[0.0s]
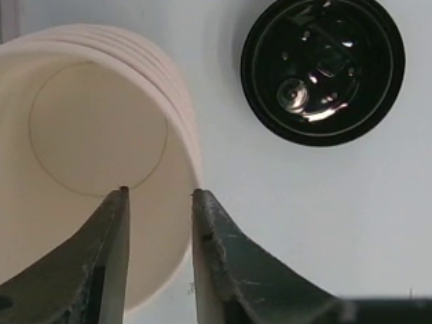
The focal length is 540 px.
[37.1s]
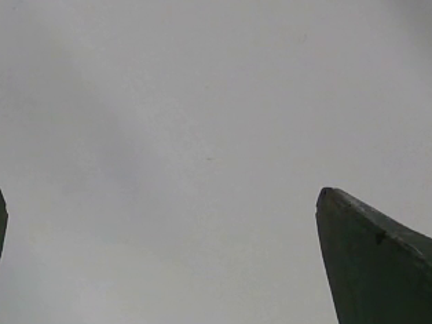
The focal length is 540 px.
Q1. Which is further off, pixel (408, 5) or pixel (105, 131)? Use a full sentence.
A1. Of the two, pixel (408, 5) and pixel (105, 131), the farther is pixel (408, 5).

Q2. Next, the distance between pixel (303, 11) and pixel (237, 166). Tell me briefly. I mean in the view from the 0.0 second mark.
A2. The straight-line distance between pixel (303, 11) and pixel (237, 166) is 99mm.

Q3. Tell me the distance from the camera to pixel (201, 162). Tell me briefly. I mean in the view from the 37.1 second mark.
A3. The z-distance from the camera to pixel (201, 162) is 405mm.

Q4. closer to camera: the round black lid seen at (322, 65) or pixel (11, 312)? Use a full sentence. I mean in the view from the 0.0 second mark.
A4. Out of the round black lid seen at (322, 65) and pixel (11, 312), closest to the camera is pixel (11, 312).

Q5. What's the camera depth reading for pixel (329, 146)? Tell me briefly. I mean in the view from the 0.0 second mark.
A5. Measured from the camera, pixel (329, 146) is 333mm away.

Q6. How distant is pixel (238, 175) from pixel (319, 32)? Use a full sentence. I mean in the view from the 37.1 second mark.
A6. A straight line from pixel (319, 32) to pixel (238, 175) would be 132mm long.

